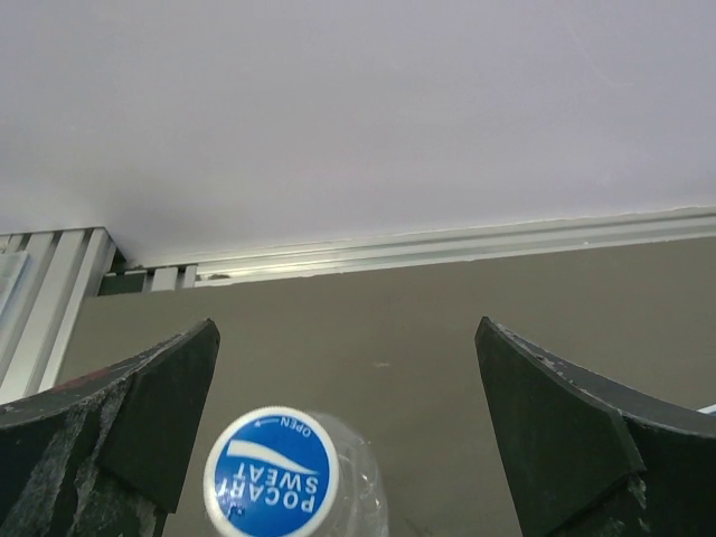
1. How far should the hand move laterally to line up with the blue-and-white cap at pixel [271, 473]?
1.4 centimeters left
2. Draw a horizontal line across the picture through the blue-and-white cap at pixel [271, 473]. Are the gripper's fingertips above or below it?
above
